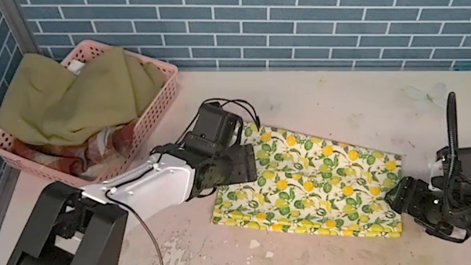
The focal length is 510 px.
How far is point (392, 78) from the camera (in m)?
1.238
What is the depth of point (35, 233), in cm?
51.1
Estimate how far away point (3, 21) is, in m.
1.120
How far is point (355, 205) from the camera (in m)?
0.997
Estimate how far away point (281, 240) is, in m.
0.957
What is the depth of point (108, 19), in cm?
116.0
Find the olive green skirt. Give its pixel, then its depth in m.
(43, 101), 1.088 m
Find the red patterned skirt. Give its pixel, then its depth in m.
(111, 145), 0.941 m
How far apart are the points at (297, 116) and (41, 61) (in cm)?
58.3
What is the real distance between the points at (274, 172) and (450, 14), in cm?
54.3
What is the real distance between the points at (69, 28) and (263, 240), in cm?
67.1
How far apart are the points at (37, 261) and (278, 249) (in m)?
0.519
